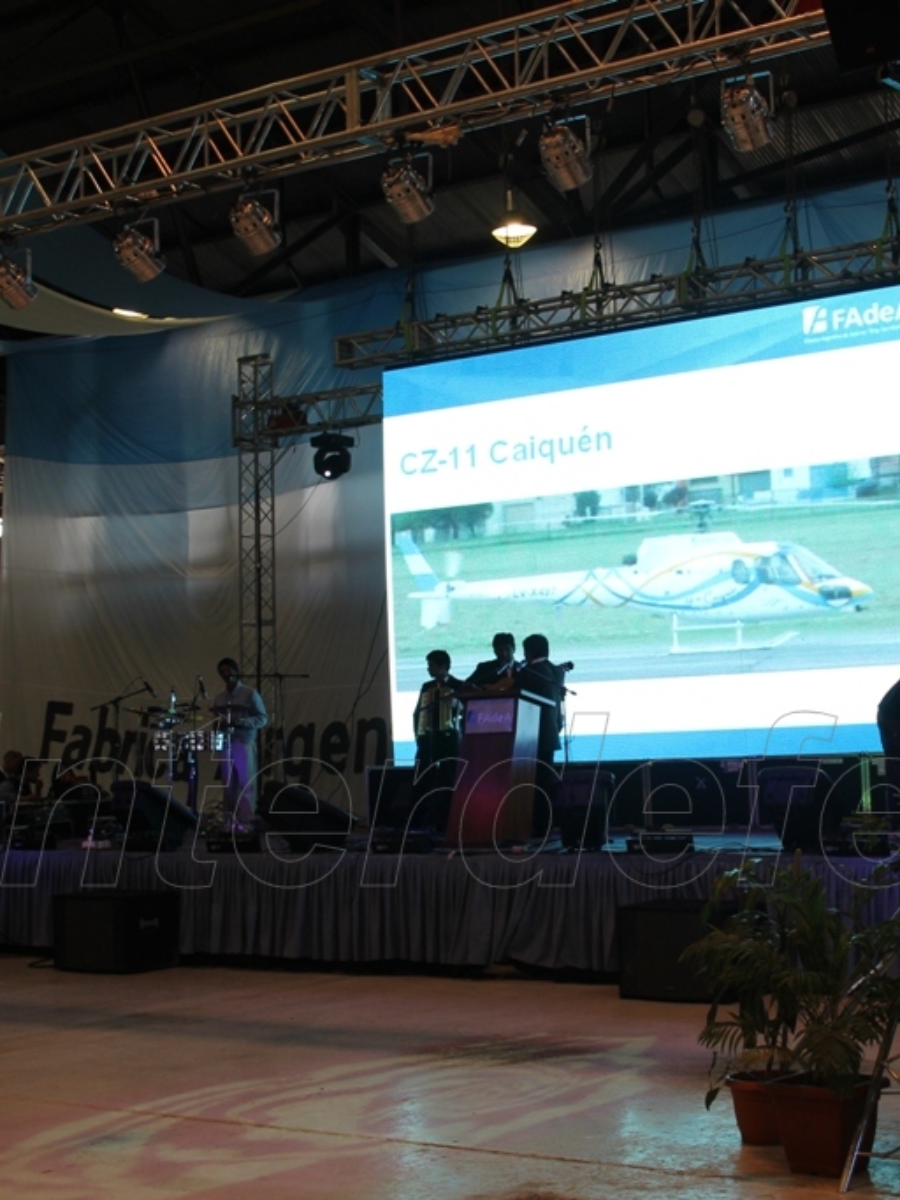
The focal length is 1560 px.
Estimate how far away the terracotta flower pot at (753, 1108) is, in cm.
455.1
